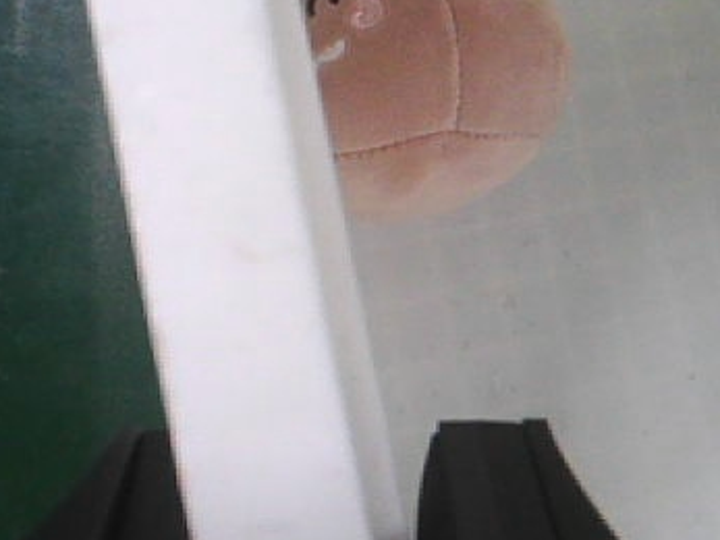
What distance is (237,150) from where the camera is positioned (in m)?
0.092

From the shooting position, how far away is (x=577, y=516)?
9.5 centimetres

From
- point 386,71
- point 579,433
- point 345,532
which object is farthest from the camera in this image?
point 579,433

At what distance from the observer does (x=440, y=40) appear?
0.778ft

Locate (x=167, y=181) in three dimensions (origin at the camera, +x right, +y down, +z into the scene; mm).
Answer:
(-17, -8, 91)

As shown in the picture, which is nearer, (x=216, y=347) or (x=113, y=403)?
(x=216, y=347)

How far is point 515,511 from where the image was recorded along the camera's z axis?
94 millimetres

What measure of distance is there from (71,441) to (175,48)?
0.844 ft

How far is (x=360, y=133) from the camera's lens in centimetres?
24.1

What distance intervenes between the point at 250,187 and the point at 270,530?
1.17 inches

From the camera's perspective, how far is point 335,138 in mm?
243

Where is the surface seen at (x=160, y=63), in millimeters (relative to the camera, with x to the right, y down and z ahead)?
(-18, -19, 92)

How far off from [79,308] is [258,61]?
0.253m

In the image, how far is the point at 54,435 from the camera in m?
0.327

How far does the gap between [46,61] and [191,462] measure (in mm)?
283

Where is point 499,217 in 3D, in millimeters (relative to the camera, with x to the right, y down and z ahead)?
(43, -16, 316)

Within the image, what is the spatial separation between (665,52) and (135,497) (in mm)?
269

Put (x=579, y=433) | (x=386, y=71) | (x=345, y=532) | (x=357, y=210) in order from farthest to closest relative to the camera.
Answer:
(x=579, y=433), (x=357, y=210), (x=386, y=71), (x=345, y=532)

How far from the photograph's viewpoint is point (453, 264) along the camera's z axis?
312mm

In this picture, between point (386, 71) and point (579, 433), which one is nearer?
point (386, 71)

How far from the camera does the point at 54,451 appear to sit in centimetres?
32.7
